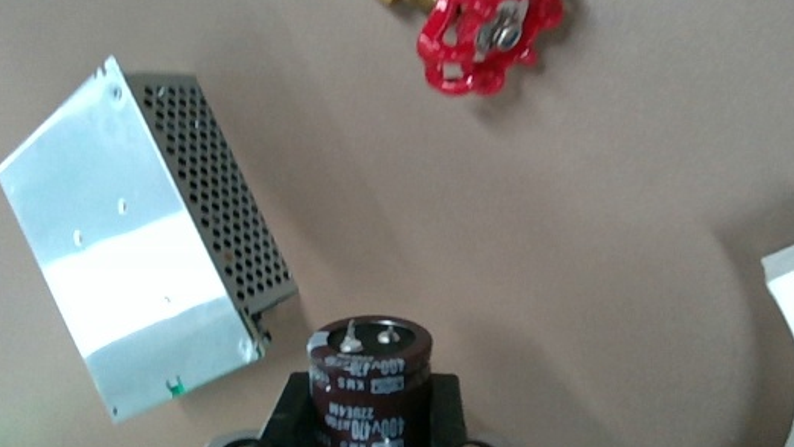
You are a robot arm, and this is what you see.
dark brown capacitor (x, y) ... (369, 418)
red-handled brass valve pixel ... (465, 2)
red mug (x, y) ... no red mug visible
